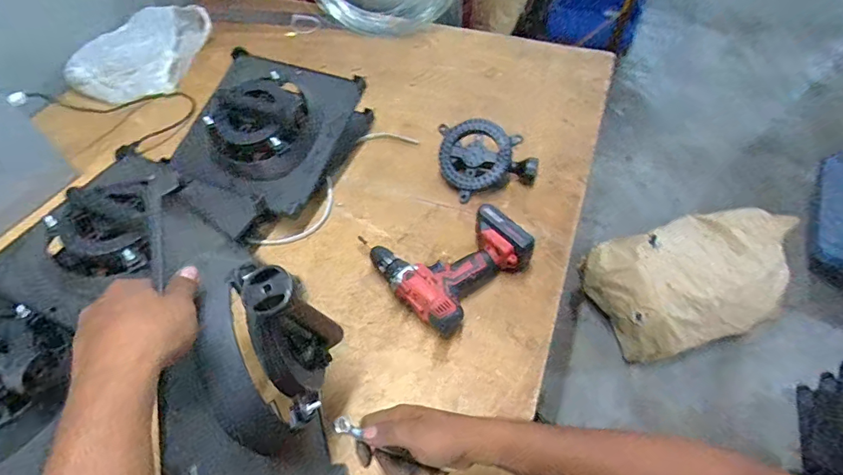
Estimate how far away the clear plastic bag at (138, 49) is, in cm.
107.1
